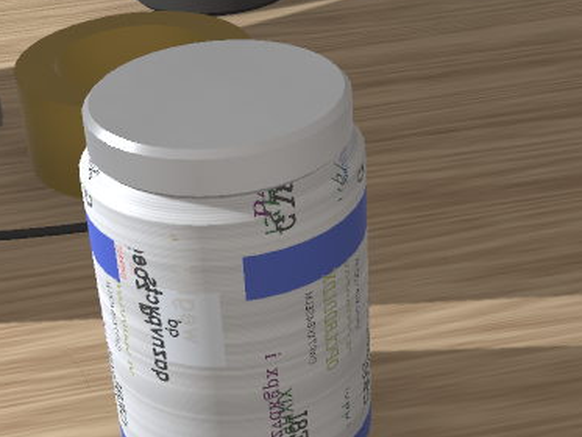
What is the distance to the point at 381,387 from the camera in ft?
1.426

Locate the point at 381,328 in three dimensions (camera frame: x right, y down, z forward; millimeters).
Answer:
(34, 42, 465)

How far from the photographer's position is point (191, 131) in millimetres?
331

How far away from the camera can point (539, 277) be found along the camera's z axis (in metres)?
0.490

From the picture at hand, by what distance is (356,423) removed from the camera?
0.390 metres

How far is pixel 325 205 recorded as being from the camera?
0.339 metres

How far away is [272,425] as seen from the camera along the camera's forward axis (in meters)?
0.365

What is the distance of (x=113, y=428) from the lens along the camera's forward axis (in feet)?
1.384

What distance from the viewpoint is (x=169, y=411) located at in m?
0.366

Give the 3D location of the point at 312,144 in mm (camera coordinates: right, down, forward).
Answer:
(6, -20, 331)

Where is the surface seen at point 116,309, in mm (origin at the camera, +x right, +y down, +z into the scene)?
(-52, 27, 361)

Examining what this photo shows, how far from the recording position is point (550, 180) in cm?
55.6
